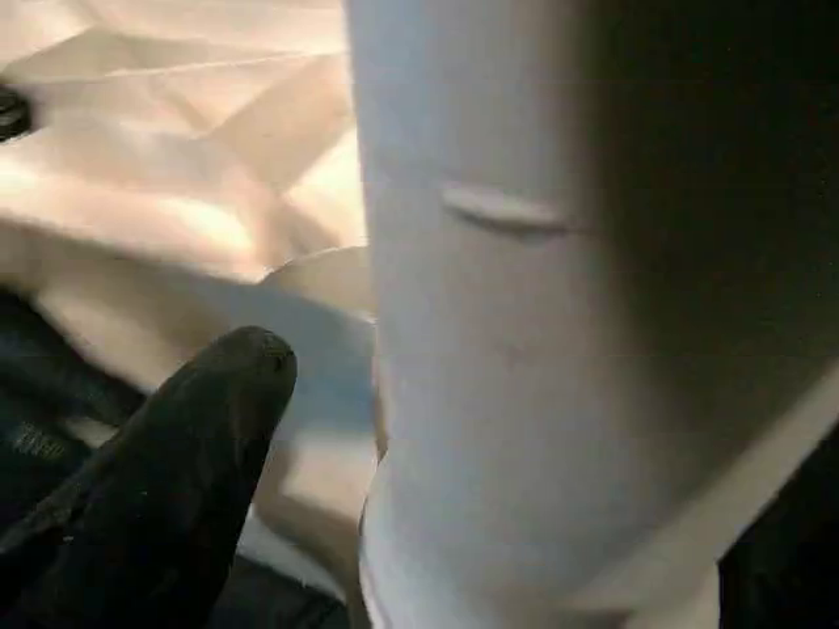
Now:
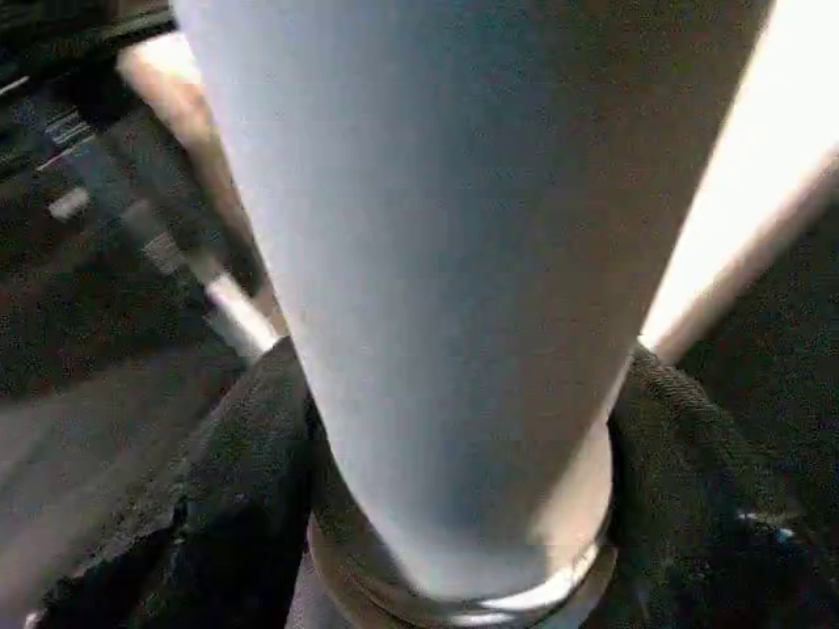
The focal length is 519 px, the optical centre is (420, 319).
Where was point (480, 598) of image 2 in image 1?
out of view
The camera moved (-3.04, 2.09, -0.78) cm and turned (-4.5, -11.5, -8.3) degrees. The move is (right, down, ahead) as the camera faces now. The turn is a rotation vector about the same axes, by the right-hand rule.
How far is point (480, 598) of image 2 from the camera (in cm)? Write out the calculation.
In image 1: out of view, so can't triangulate
Depth by eye ≈ 8.3 cm
